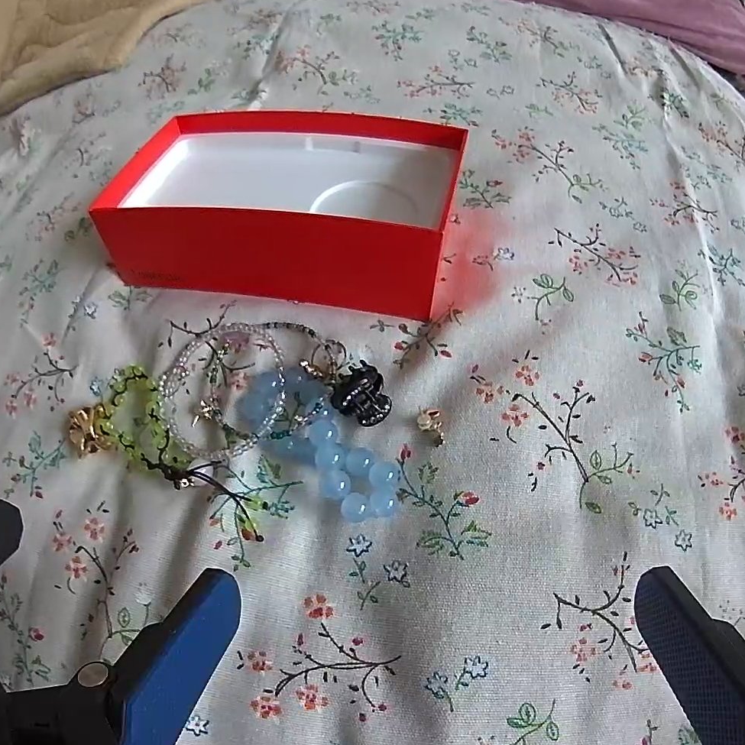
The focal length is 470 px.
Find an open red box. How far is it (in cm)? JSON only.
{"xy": [274, 257], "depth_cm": 18.9}
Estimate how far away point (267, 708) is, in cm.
14.3
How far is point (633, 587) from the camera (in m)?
0.172
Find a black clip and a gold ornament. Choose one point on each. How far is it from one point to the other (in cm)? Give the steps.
Black clip: pixel (361, 396), depth: about 19.1 cm
Gold ornament: pixel (89, 431), depth: about 17.4 cm
Difference across the image: about 13.3 cm
Depth difference = 19.1 - 17.4 = 1.7 cm
Distance = sqrt(difference across the image^2 + depth difference^2) = sqrt(13.3^2 + 1.7^2) = 13.4 cm
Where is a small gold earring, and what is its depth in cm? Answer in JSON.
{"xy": [429, 422], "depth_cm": 19.6}
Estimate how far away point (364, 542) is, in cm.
17.9
